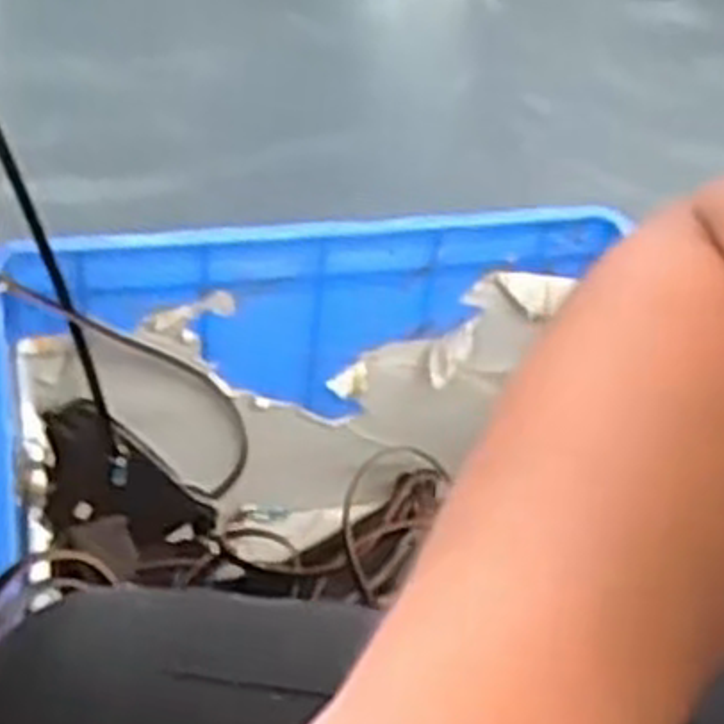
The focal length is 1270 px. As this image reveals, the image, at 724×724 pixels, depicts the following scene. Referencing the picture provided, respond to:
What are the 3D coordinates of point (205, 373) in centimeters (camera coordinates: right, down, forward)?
(-15.4, 1.3, 125.6)

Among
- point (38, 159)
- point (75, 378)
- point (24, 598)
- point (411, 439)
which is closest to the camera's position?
point (24, 598)

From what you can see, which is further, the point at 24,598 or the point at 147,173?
the point at 147,173

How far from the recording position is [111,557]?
1.10m

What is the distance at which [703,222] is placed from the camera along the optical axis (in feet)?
1.32

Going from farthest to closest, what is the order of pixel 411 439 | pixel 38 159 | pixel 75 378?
pixel 38 159 → pixel 411 439 → pixel 75 378

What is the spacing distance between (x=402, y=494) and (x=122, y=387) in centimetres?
32.5

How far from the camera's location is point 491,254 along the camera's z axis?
124.8 cm

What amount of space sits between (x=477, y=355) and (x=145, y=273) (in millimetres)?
356

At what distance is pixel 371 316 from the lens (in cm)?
126.8

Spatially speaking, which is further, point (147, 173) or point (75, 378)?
point (147, 173)

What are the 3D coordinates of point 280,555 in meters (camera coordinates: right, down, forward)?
(-0.085, 0.205, 1.327)

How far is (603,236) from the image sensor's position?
4.200ft

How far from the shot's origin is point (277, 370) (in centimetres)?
128.3

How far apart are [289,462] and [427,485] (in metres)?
0.15

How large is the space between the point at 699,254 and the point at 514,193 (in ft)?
5.69

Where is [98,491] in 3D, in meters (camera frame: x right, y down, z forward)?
(-0.267, 0.133, 1.285)

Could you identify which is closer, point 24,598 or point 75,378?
point 24,598

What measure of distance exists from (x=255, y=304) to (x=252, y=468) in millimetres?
239

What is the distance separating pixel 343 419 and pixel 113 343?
0.28m

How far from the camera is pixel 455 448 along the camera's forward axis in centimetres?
139.7

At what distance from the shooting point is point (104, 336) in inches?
46.31

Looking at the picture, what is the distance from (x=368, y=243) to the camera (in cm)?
121.3
